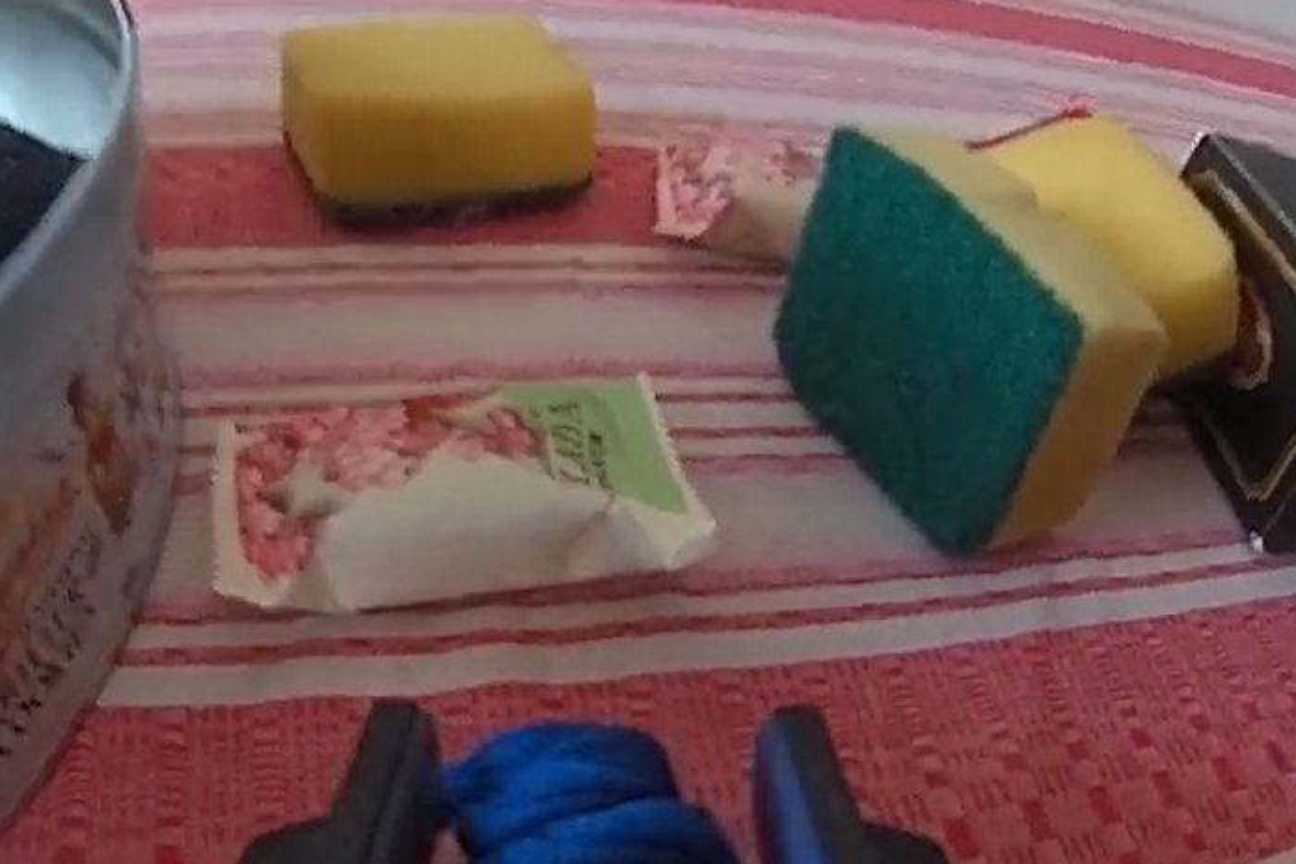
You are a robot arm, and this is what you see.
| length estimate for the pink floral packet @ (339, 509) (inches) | 3.0 |
